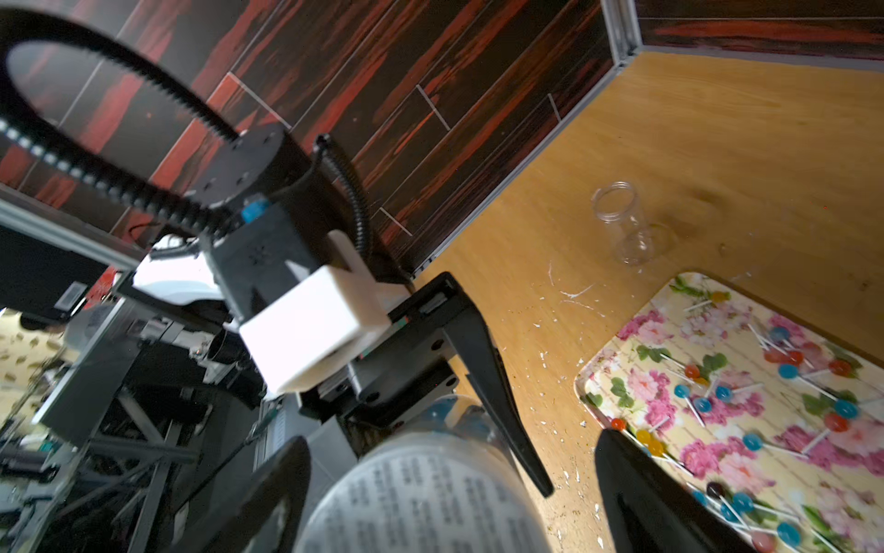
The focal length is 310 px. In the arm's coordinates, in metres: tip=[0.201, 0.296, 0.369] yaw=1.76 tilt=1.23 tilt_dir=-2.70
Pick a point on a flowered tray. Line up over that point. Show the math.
Flowered tray: pixel (618, 381)
Where the gripper would land: (647, 517)
Error right in the picture ≈ 0.014 m, after correcting for the viewing angle (in raw pixels, the point is left of the landing spot)
Error up in the picture ≈ 0.131 m
Picture right, in the arm's axes = (cos(yaw), sin(yaw)) = (cos(1.76), sin(1.76)) = (-0.188, 0.982)
Picture up, in the arm's axes = (-sin(yaw), cos(yaw)) = (-0.982, -0.188)
Move = error right * picture right + error up * picture up = 0.014 * (-0.188, 0.982) + 0.131 * (-0.982, -0.188) = (-0.131, -0.011) m
Goal = tip + move = (0.201, 0.296) + (-0.131, -0.011) = (0.070, 0.285) m
Distance to move = sqrt((-0.131)^2 + (-0.011)^2) = 0.131 m
Lined up to begin with (within 0.02 m)? 0.131 >= 0.02, so no
